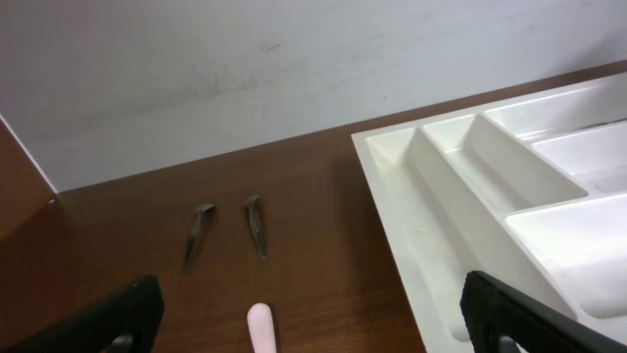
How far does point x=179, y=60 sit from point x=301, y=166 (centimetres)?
About 28.0 centimetres

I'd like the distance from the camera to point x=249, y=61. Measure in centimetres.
About 55.0 centimetres

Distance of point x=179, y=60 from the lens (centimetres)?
About 54.3 centimetres

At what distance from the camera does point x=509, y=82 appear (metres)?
About 0.598 metres

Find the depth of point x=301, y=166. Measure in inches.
About 20.3 inches

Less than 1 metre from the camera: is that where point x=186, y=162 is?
Yep

